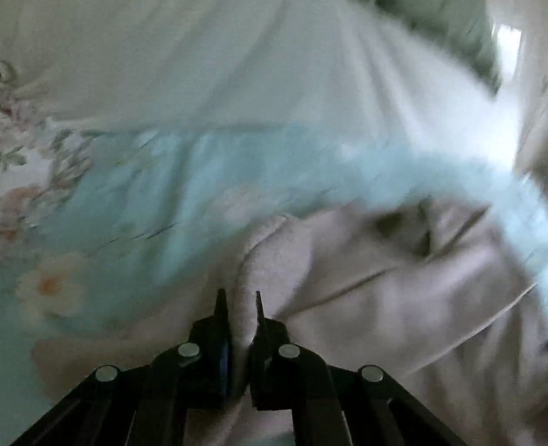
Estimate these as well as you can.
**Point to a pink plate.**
pink plate not visible

